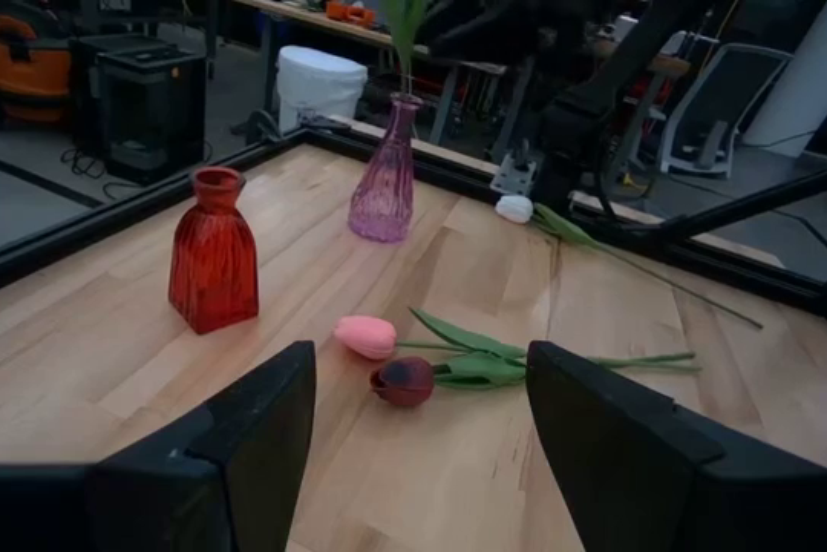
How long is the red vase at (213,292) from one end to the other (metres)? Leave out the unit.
0.115

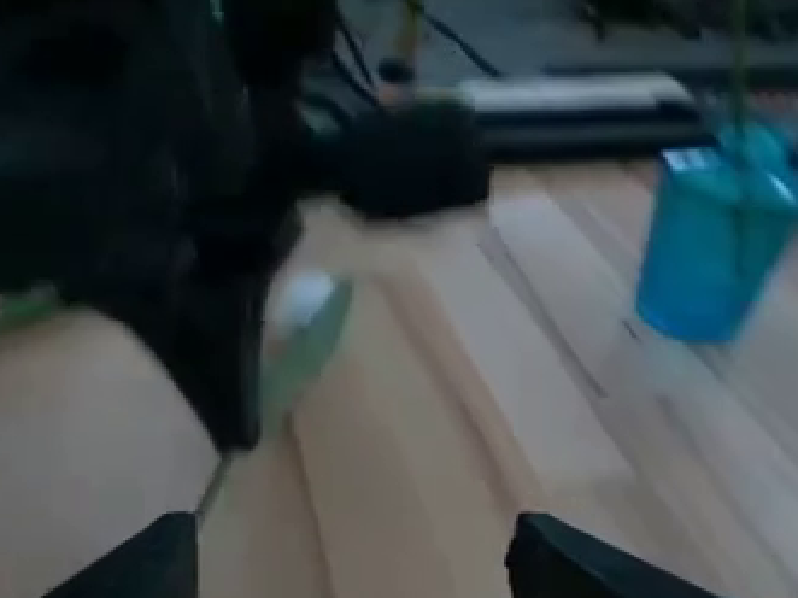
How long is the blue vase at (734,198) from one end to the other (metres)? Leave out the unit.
0.101

